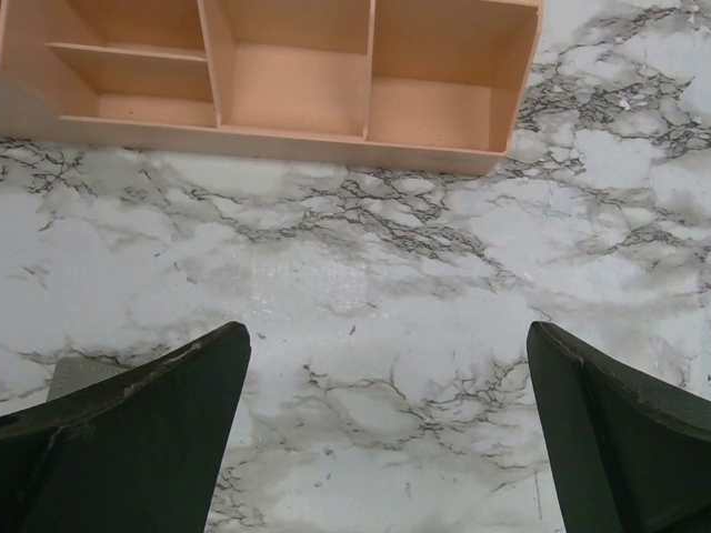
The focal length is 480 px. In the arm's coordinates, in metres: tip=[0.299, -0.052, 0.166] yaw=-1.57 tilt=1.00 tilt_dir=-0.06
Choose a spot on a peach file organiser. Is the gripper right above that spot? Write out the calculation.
Peach file organiser: pixel (351, 82)
Where the gripper would land: (375, 334)
Offset right in the image ~ -0.016 m
Offset up in the image ~ 0.149 m
Image right, in the arm's axes = (cos(yaw), sin(yaw)) = (cos(-1.57), sin(-1.57)) = (0.001, -1.000)
Image up, in the arm's axes = (-sin(yaw), cos(yaw)) = (1.000, 0.001)
Move = offset right * image right + offset up * image up = -0.016 * (0.001, -1.000) + 0.149 * (1.000, 0.001) = (0.149, 0.016) m
Target = tip + move = (0.299, -0.052) + (0.149, 0.016) = (0.448, -0.036) m
Length of the move = sqrt(0.149**2 + 0.016**2) = 0.150 m
Lined up (within 0.02 m)? 0.150 >= 0.02, so no
